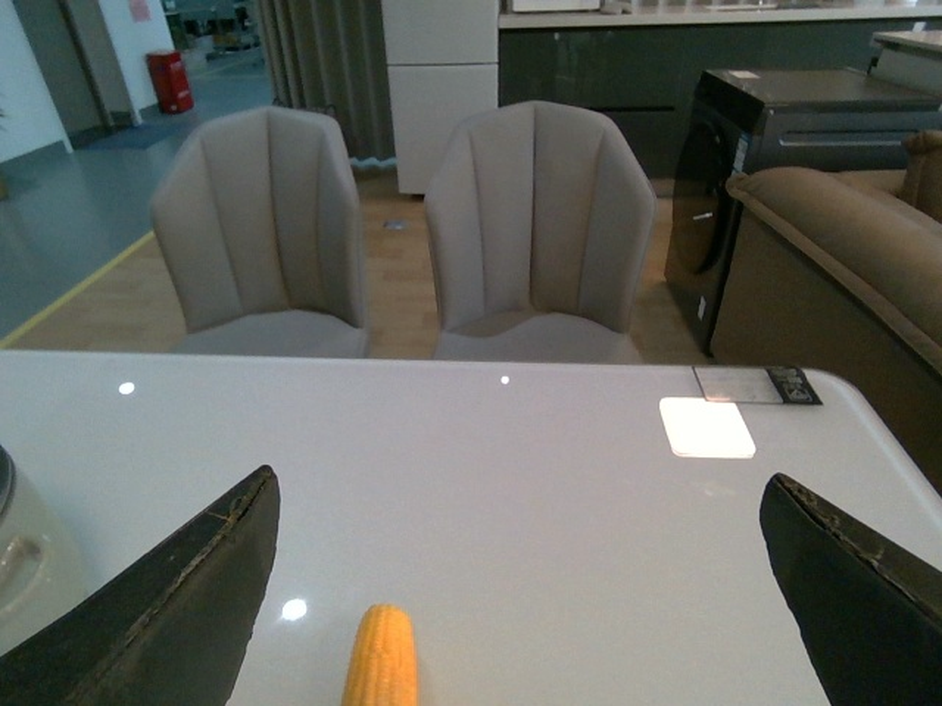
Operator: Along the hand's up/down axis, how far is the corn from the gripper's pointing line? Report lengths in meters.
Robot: down: 0.288
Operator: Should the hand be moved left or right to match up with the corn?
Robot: left
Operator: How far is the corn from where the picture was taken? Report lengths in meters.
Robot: 0.372
